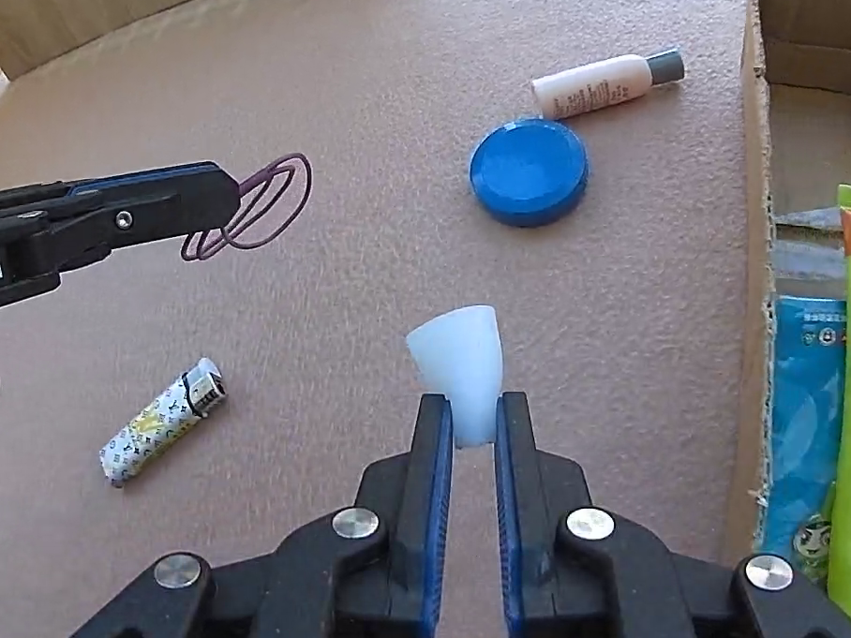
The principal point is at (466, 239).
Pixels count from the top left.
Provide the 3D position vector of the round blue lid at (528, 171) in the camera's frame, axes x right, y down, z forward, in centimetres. (2.3, -3.7, 23.7)
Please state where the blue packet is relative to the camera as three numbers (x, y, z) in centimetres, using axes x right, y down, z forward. (9.9, 1.8, 14.9)
